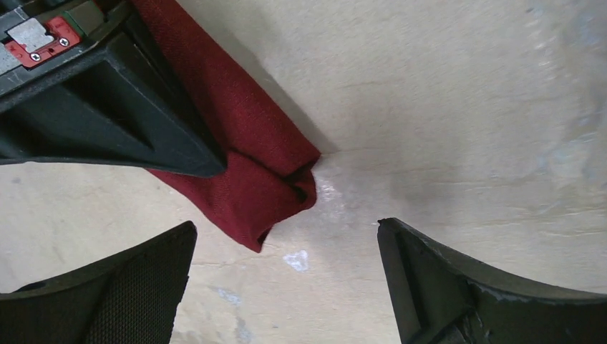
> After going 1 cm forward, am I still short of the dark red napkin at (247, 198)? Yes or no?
Yes.
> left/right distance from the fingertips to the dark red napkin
2.5 cm to the left.
